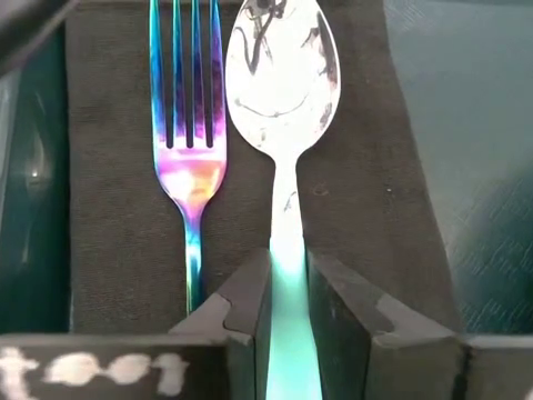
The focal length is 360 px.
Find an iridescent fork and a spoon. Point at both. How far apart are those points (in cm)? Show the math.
Iridescent fork: pixel (189, 160), depth ≈ 12.2 cm
Spoon: pixel (283, 82), depth ≈ 11.8 cm
Gap across the image ≈ 4.0 cm
Depth gap = 12.2 - 11.8 = 0.4 cm
Total distance = √(gap across the image² + depth gap²) = √(4.0² + 0.4²) = 4.0 cm
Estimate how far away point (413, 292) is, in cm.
12.7
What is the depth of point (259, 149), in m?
0.120
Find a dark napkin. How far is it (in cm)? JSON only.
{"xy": [366, 212], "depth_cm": 13.2}
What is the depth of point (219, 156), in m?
0.122
